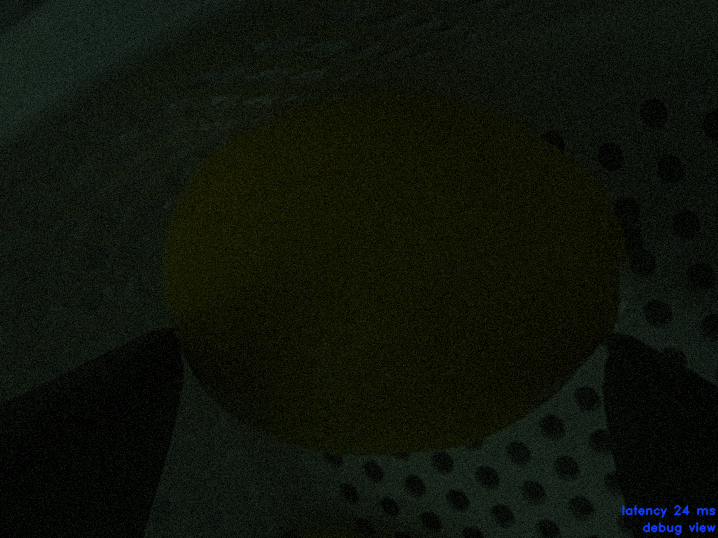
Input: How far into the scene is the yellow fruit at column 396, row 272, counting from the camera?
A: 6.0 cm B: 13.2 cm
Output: B
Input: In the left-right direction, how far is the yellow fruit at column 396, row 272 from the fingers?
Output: 0.2 cm to the right
